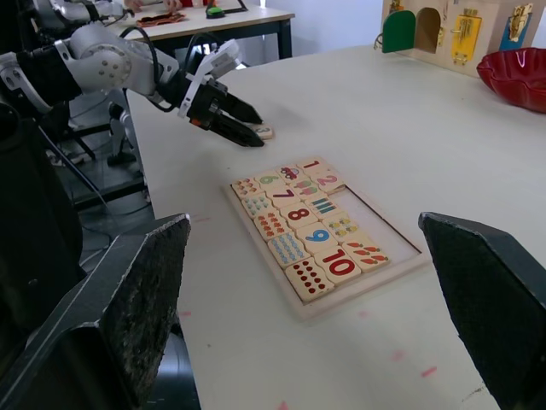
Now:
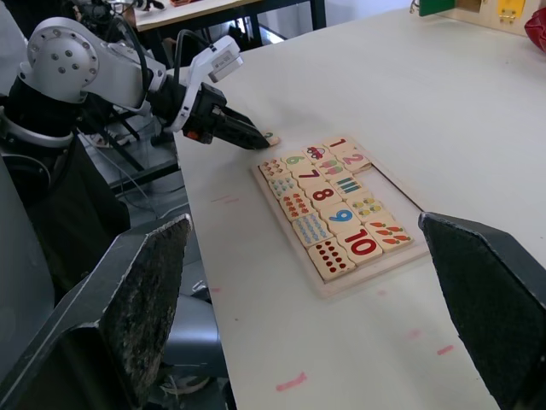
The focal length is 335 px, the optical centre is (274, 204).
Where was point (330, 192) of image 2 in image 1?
[306, 212]
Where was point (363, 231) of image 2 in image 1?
[340, 251]
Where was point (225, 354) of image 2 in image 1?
[196, 380]
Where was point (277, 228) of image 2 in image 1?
[252, 248]
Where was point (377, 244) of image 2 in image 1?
[355, 264]
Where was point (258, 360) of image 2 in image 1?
[234, 389]
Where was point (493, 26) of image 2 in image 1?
[447, 67]
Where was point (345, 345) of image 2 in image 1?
[329, 370]
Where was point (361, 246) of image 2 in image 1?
[339, 266]
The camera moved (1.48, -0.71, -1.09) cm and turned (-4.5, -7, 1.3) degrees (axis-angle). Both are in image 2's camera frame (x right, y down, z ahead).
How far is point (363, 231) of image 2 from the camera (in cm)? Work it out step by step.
Match in image 1: (340, 251)
Lens distortion: small
Corrected for the turn = (340, 251) rotated by (4.5, 7, -1.3) degrees = (384, 223)
Disparity in x = 384 - 363 = 21 px
Pixels from centre = 384 - 274 = 110 px
Depth = (focal length * move right - pixels from centre * move ahead) / disparity = (335 * 1.48 - 110 * (-1.09)) / 21 = (495.8 - (-119.9)) / 21 = 615.7 / 21 = 29.3 cm
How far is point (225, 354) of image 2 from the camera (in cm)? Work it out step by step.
Match in image 1: (196, 380)
Lens distortion: small
Corrected for the turn = (196, 380) rotated by (4.5, 7, -1.3) degrees = (244, 346)
Disparity in x = 244 - 225 = 19 px
Pixels from centre = 244 - 274 = -30 px
Depth = (focal length * move right - pixels from centre * move ahead) / disparity = (335 * 1.48 - (-30) * (-1.09)) / 19 = (495.8 - 32.7) / 19 = 463.1 / 19 = 24.4 cm
